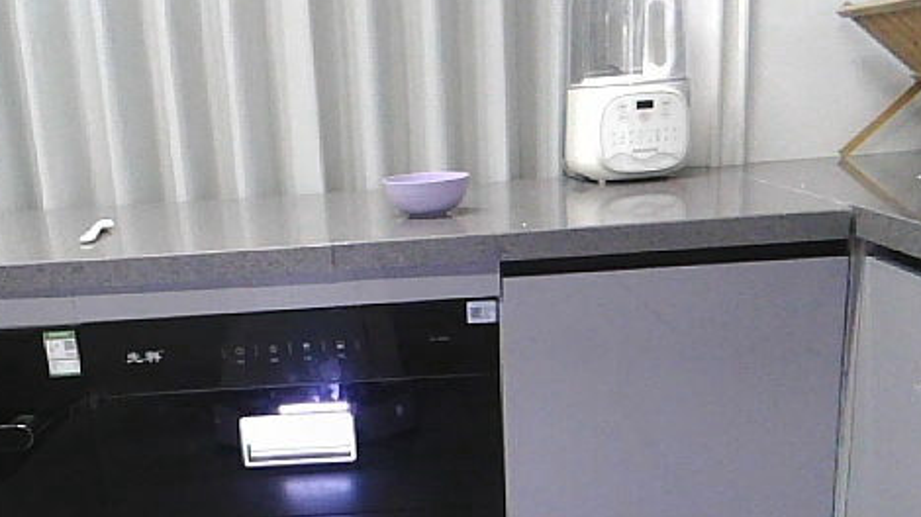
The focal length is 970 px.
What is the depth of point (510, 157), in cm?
187.6
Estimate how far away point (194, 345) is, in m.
1.343
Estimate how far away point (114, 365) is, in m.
1.354
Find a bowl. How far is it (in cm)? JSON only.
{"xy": [420, 194], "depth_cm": 142.1}
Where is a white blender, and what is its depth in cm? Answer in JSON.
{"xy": [624, 57], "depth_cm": 170.1}
